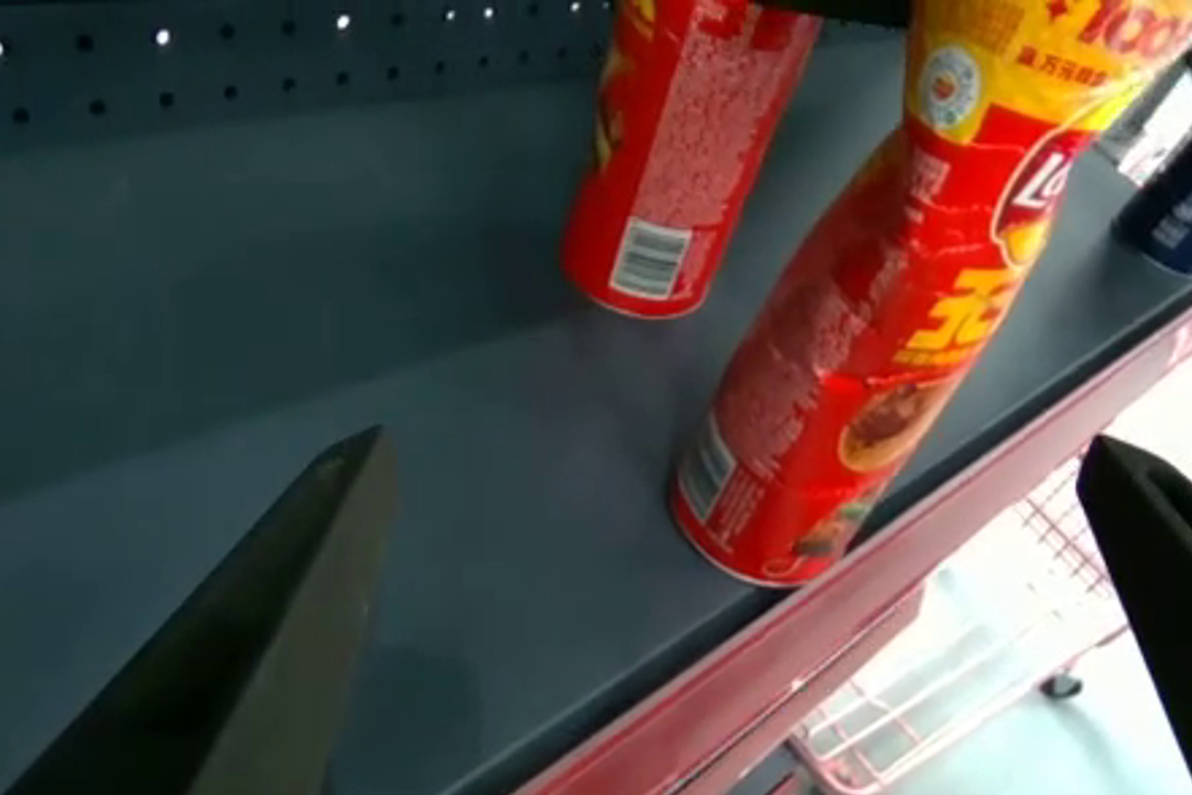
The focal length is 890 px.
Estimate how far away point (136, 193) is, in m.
0.322
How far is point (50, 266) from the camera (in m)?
0.288
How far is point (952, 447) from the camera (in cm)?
36.1
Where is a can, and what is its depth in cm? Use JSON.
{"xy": [706, 55], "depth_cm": 29.2}
